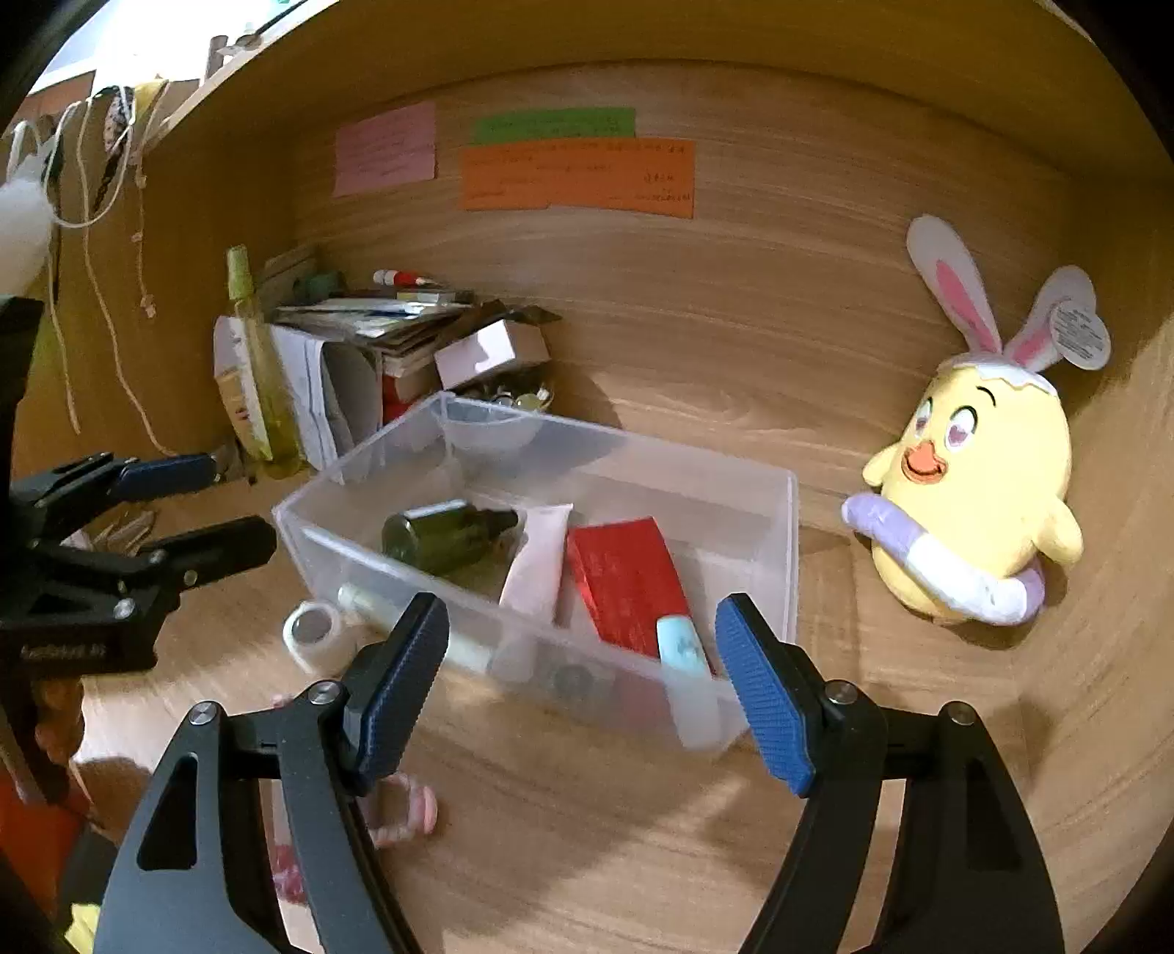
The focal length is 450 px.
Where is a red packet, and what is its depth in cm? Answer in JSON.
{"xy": [624, 584], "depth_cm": 25.2}
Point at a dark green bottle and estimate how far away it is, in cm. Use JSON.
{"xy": [441, 533], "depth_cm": 24.6}
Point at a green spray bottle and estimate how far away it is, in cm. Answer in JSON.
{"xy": [257, 368], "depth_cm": 30.9}
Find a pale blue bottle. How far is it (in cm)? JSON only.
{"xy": [683, 672], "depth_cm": 14.8}
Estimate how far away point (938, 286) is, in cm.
22.5
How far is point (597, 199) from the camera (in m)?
0.313
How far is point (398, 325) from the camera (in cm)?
30.4
